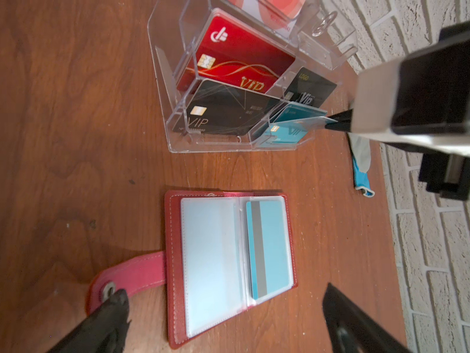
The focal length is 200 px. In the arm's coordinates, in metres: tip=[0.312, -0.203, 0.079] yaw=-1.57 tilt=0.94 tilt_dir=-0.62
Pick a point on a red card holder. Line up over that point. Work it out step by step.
Red card holder: at (178, 337)
Going straight down, the gripper lands at: (171, 279)
Offset right in the picture ≈ 0.009 m
Offset up in the picture ≈ -0.037 m
Picture right, in the arm's axes = (cos(yaw), sin(yaw)) = (cos(-1.57), sin(-1.57)) = (0.001, -1.000)
Picture up, in the arm's axes = (-sin(yaw), cos(yaw)) = (1.000, 0.001)
Move = offset right · picture right + offset up · picture up = 0.009 · (0.001, -1.000) + (-0.037) · (1.000, 0.001) = (-0.037, -0.009) m
Goal = tip + move = (0.312, -0.203) + (-0.037, -0.009) = (0.275, -0.212) m
Length of the move = √((-0.037)² + (-0.009)²) = 0.038 m
Lined up before moving (within 0.02 m)? 0.038 ≥ 0.02, so no
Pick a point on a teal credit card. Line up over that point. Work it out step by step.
Teal credit card: at (268, 248)
Going straight down, the gripper lands at: (171, 279)
Offset right in the picture ≈ 0.103 m
Offset up in the picture ≈ 0.017 m
Picture right, in the arm's axes = (cos(yaw), sin(yaw)) = (cos(-1.57), sin(-1.57)) = (0.001, -1.000)
Picture up, in the arm's axes = (-sin(yaw), cos(yaw)) = (1.000, 0.001)
Move = offset right · picture right + offset up · picture up = 0.103 · (0.001, -1.000) + 0.017 · (1.000, 0.001) = (0.017, -0.103) m
Goal = tip + move = (0.312, -0.203) + (0.017, -0.103) = (0.329, -0.306) m
Length of the move = √(0.017² + (-0.103)²) = 0.104 m
Lined up before moving (within 0.02 m)? 0.104 ≥ 0.02, so no
